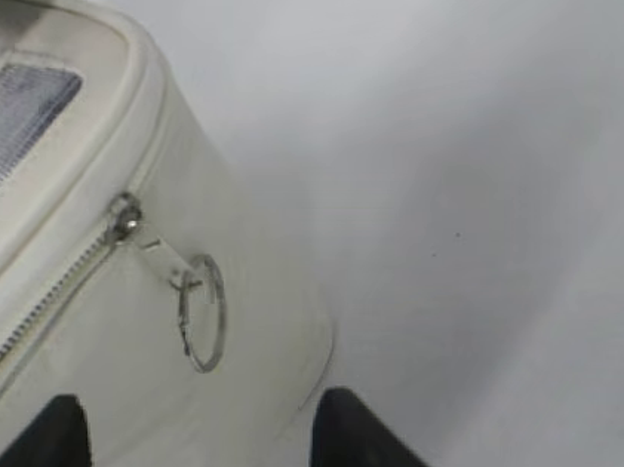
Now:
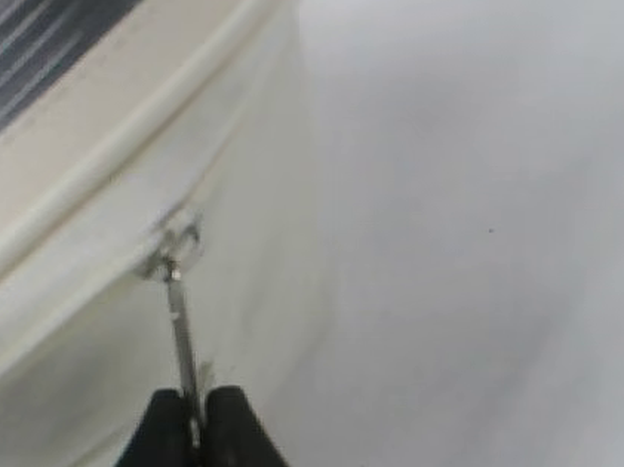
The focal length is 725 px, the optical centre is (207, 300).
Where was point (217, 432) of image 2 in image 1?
on the gripper
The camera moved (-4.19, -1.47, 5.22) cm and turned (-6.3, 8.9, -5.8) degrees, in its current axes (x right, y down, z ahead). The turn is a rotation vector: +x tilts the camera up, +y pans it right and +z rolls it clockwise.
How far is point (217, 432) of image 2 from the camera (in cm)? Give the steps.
Same point in image 1: it moves with the camera, so can't triangulate
Depth ≈ 10.2 cm
